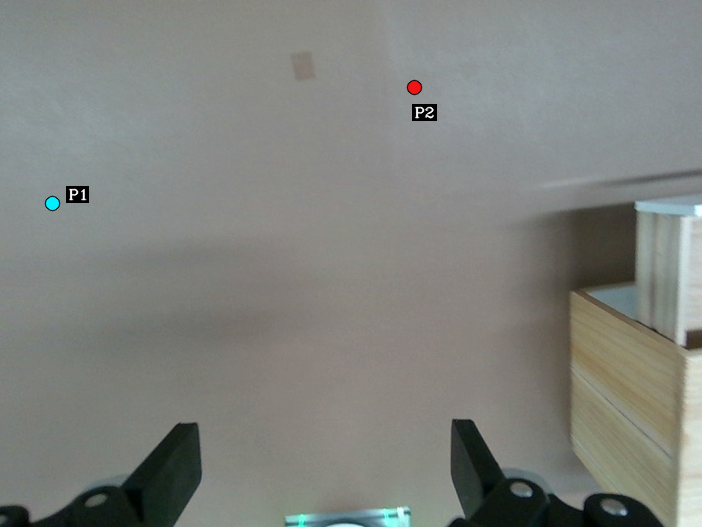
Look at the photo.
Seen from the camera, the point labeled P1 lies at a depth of twenty-one inches.
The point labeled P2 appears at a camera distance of twenty inches.
